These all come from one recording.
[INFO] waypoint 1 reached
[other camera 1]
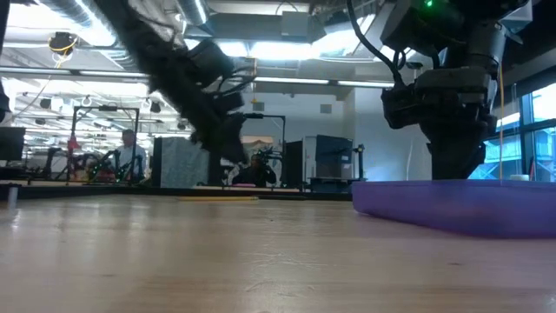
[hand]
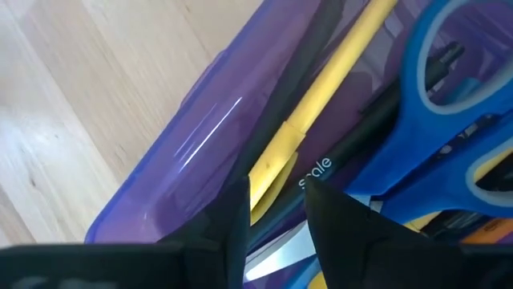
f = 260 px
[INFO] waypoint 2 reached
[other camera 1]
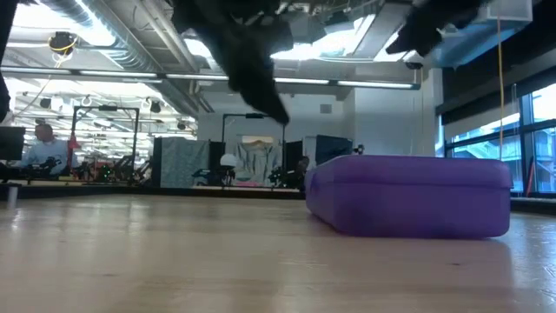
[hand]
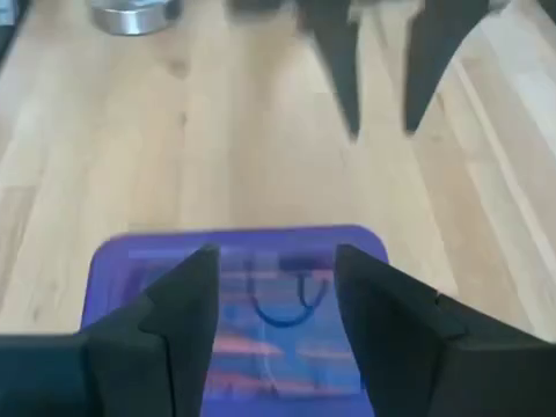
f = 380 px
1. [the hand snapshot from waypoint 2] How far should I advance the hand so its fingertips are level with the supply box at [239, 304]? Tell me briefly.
The supply box at [239, 304] is 0.16 metres ahead.
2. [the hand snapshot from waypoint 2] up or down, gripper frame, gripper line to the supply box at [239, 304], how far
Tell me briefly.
Shift 0.12 metres down to line up.
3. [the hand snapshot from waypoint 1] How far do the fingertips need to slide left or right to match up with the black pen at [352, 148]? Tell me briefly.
Estimate: 0.03 metres right.
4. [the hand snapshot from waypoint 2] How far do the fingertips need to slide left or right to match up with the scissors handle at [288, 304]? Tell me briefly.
Something like 0.03 metres right.
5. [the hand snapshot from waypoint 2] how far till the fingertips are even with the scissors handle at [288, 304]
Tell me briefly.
0.16 metres.
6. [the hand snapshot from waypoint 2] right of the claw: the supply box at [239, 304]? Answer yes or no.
No.
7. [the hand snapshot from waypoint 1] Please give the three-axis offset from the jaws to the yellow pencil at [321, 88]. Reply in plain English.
0.02 metres right, 0.04 metres up and 0.01 metres forward in the gripper frame.
